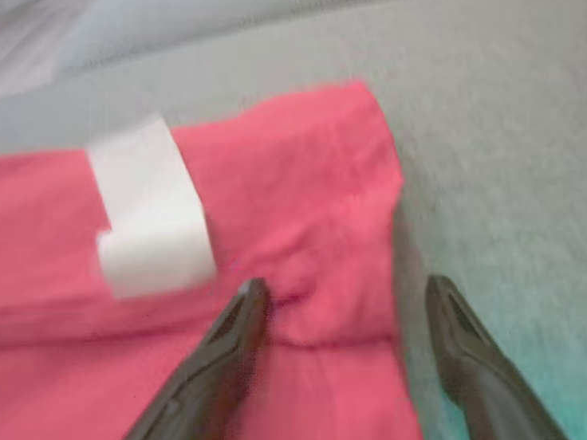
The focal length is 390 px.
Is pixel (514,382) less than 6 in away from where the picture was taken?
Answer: yes
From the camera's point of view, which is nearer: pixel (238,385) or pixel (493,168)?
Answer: pixel (238,385)
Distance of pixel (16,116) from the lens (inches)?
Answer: 10.1 in
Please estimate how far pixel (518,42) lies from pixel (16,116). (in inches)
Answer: 11.1 in
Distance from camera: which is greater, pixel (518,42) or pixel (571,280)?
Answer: pixel (518,42)
